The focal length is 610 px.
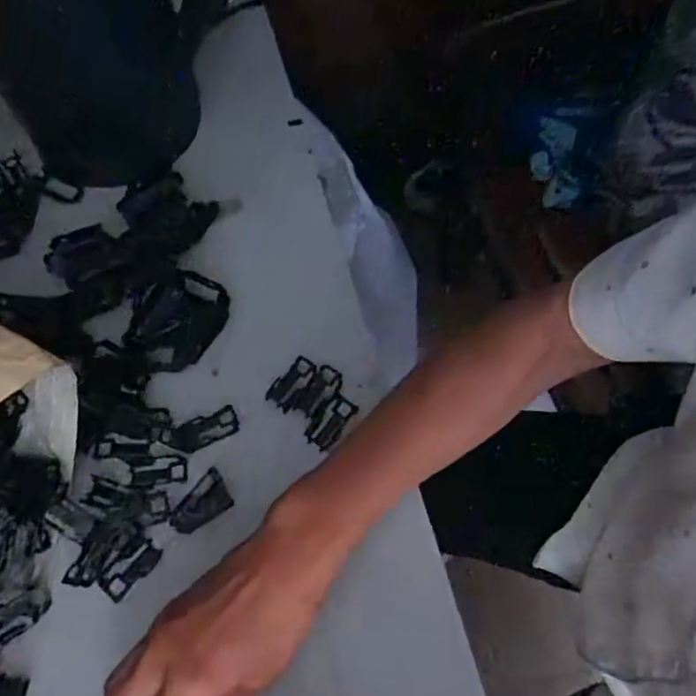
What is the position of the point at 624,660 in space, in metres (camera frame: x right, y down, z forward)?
(0.183, 0.207, 0.404)

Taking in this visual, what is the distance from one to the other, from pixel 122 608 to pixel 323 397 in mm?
183

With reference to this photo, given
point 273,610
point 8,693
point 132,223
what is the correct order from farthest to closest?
point 132,223, point 8,693, point 273,610

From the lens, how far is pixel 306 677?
13.84 inches

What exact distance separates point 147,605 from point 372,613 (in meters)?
0.141

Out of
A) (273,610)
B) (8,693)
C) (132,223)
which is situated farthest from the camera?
(132,223)

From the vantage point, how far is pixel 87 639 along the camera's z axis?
0.370 meters

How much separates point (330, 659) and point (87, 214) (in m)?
0.388

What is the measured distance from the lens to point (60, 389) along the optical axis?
1.255ft

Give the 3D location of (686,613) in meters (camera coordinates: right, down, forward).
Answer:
(0.190, 0.149, 0.341)

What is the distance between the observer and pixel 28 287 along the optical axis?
486mm

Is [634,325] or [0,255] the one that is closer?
[634,325]

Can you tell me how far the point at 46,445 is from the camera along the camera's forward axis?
1.301 feet

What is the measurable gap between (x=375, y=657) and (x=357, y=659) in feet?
0.036

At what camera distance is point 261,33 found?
559 mm

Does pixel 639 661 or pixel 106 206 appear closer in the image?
pixel 639 661

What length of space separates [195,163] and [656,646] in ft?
1.589

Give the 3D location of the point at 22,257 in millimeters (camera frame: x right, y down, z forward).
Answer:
(-267, -74, 500)

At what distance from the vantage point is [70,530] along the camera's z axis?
1.274ft

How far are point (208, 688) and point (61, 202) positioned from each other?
0.407 metres

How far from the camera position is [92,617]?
37.5cm

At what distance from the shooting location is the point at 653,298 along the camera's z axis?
0.997ft

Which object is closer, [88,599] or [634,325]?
[634,325]
